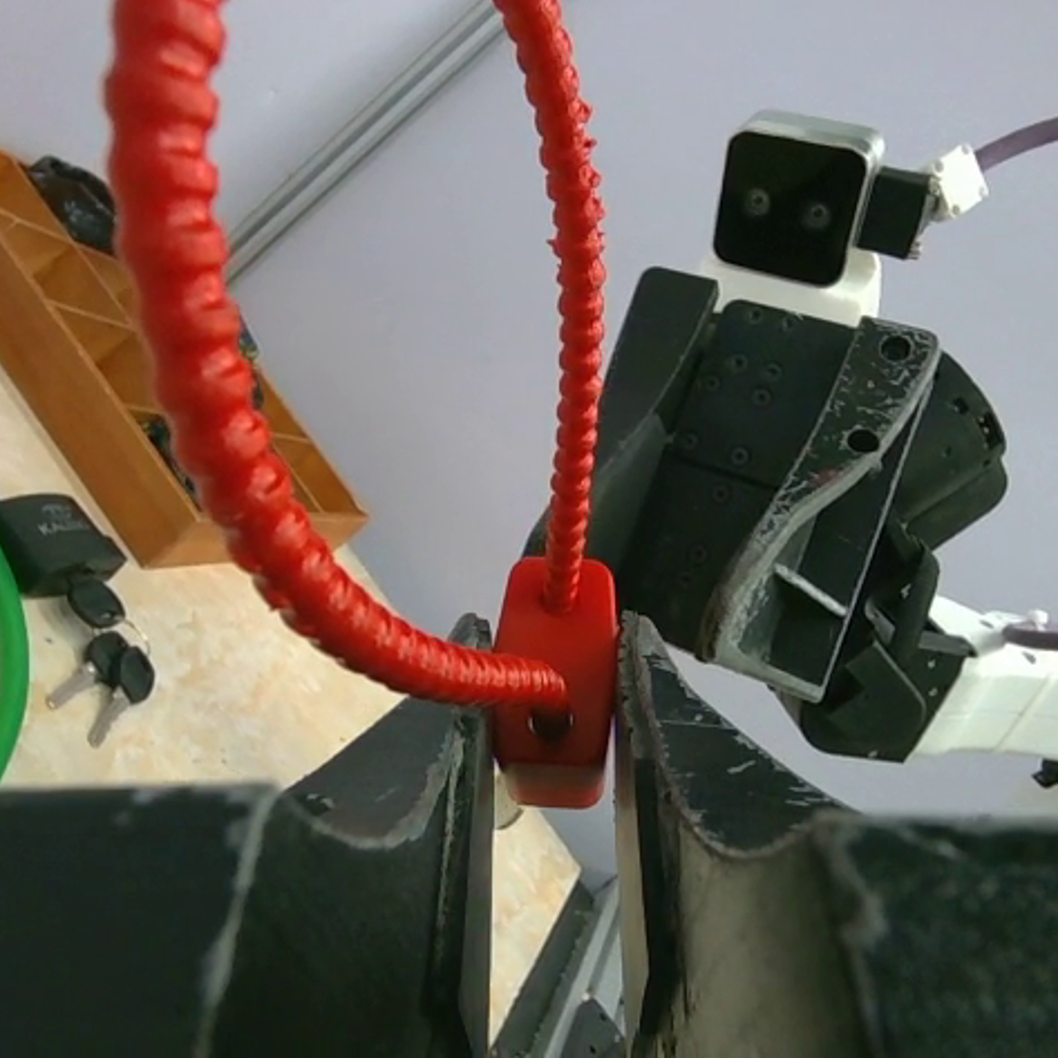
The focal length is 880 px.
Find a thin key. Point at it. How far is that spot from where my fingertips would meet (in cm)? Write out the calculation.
Where the fingertips would meet: at (560, 635), depth: about 14.9 cm
Thin key: at (92, 600), depth: about 43.9 cm
Forward = object depth - fingertip depth = 43.9 - 14.9 = 29.0 cm
Right of the fingertips: about -23.5 cm
Down from the fingertips: about 2.0 cm
Total distance = sqrt(forward^2 + right^2 + down^2) = sqrt(29.0^2 + (-23.5)^2 + 2.0^2) = 37.4 cm
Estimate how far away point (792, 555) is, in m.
0.219
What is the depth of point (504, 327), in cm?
85.7
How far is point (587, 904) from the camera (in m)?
0.747
